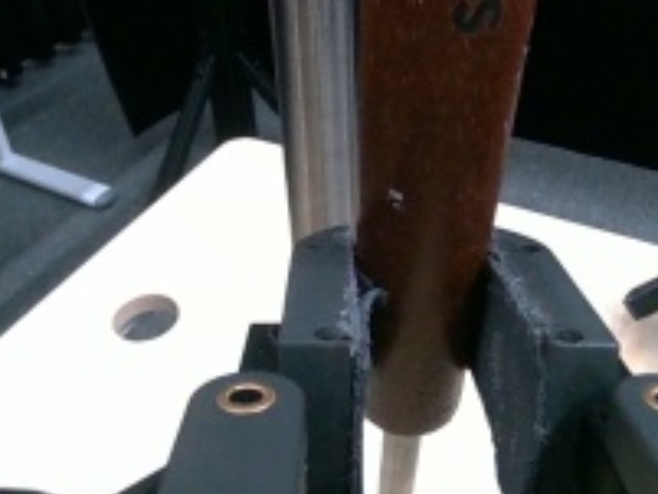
Prompt: Estimate the camera's range to pixel (168, 243).
[a] 367 millimetres
[b] 224 millimetres
[c] 136 millimetres
[d] 603 millimetres
Response: d

Prompt: Tell me the distance between pixel (437, 148) and pixel (168, 243).
[a] 764 millimetres
[b] 1078 millimetres
[c] 1522 millimetres
[d] 542 millimetres
Response: d

Prompt: I want the one farther from the camera, pixel (178, 207) or pixel (437, 148).
[a] pixel (437, 148)
[b] pixel (178, 207)
Response: b

Prompt: distance from camera to pixel (299, 207)?
[a] 317 millimetres
[b] 193 millimetres
Response: b

Prompt: Looking at this photo, what's the depth of pixel (594, 24)?
[a] 2182 millimetres
[b] 1445 millimetres
[c] 957 millimetres
Response: b

Prompt: What's the camera depth reading for pixel (60, 106)?
[a] 18707 millimetres
[b] 9145 millimetres
[c] 4470 millimetres
[d] 2185 millimetres
Response: d

Prompt: What is the depth value of pixel (492, 119)?
[a] 22 millimetres
[b] 152 millimetres
[c] 42 millimetres
[d] 80 millimetres
Response: d

